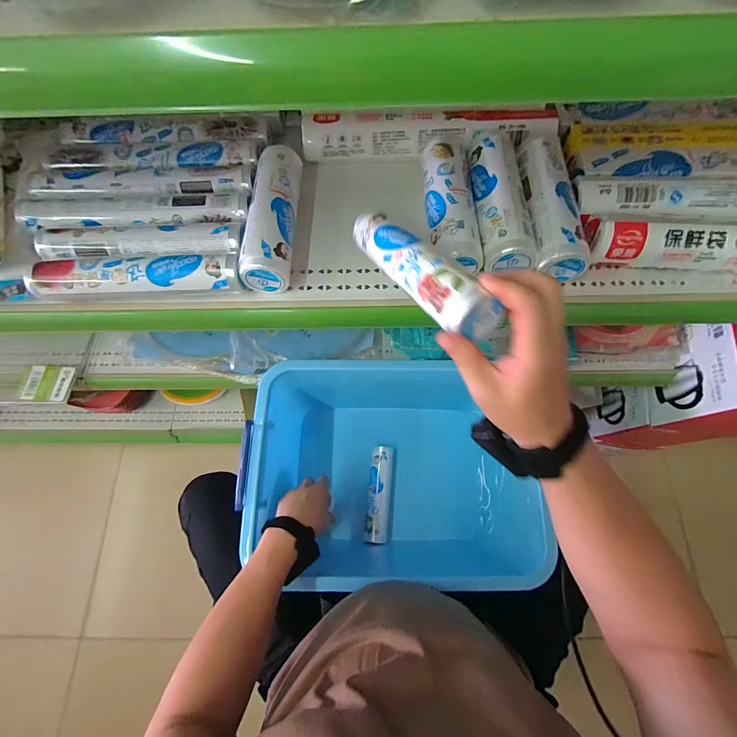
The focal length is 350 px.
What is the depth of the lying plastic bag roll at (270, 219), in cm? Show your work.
Edge pixels: (278, 144), (261, 292)
Real size ≈ 19.1 cm
Size in pixels = √((278 − 261)² + (292 − 144)²) = 149 px
Distance from the camera = focal length × real size ÷ size in pixels = 350 × 19.1 ÷ 149 = 44.9 cm
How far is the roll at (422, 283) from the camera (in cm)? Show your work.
Edge pixels: (365, 214), (493, 335)
Real size ≈ 17.2 cm
Size in pixels = √((493 − 365)² + (335 − 214)²) = 176 px
Distance from the camera = focal length × real size ÷ size in pixels = 350 × 17.2 ÷ 176 = 34.2 cm
